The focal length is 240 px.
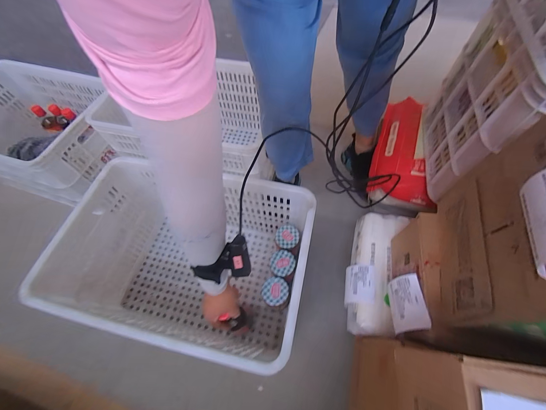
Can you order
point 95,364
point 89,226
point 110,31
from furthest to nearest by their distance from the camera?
1. point 95,364
2. point 89,226
3. point 110,31

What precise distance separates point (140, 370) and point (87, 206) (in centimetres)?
45.7

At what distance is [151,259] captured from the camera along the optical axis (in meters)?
0.79

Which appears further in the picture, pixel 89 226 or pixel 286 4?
pixel 89 226

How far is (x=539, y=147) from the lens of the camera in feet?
0.82

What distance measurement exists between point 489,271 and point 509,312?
0.05 metres

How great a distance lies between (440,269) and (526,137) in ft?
0.68

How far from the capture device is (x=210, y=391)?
62.7 cm

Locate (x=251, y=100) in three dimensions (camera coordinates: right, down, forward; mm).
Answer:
(-43, -213, 494)

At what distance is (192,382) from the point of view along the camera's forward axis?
641 millimetres

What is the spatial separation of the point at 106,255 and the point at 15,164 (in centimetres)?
67.1

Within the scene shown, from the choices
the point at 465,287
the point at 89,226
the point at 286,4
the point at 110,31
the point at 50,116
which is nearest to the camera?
the point at 110,31

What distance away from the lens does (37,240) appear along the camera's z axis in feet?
4.17

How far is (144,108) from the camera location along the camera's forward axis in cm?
19.8

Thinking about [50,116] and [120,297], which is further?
[50,116]

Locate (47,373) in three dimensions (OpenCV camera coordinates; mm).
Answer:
(-618, 463, 663)

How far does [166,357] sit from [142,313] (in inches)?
5.45

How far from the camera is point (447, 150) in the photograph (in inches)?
21.04

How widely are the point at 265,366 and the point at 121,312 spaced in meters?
0.54

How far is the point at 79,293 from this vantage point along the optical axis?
58.3cm

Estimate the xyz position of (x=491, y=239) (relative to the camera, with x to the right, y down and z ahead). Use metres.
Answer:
(0.262, 0.042, 0.289)

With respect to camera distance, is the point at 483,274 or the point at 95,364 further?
the point at 95,364

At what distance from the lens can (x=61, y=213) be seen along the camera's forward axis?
1416 mm
